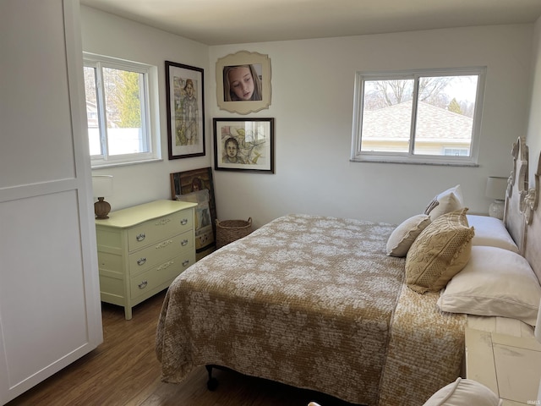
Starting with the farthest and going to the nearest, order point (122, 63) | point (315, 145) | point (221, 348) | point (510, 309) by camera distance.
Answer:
point (315, 145)
point (122, 63)
point (221, 348)
point (510, 309)

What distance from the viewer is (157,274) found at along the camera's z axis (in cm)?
333

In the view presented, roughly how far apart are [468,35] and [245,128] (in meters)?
2.39

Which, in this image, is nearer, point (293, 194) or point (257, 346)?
point (257, 346)

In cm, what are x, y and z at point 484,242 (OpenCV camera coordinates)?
(133, 24, 247)

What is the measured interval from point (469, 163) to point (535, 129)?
949 mm

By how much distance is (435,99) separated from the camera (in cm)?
387

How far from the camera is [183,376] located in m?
2.19

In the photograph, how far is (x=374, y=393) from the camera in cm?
181

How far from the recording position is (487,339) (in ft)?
5.03

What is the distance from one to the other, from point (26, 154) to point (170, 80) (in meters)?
2.17

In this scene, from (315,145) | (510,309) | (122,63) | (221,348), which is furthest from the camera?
(315,145)

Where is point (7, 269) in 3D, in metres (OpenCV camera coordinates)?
(-1.32, 0.33, 1.98)

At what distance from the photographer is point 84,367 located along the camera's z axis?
245cm

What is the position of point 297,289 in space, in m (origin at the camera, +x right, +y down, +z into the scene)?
(0.14, 0.45, 2.04)

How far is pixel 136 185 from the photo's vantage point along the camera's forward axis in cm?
368

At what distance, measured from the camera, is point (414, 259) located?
6.80 feet

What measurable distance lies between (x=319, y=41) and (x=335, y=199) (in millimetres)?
1648

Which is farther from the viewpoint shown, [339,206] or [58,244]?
[339,206]

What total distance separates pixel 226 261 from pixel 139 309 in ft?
4.16

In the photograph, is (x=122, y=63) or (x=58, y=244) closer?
(x=58, y=244)

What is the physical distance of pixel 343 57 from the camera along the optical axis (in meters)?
4.03

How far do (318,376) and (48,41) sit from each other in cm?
220
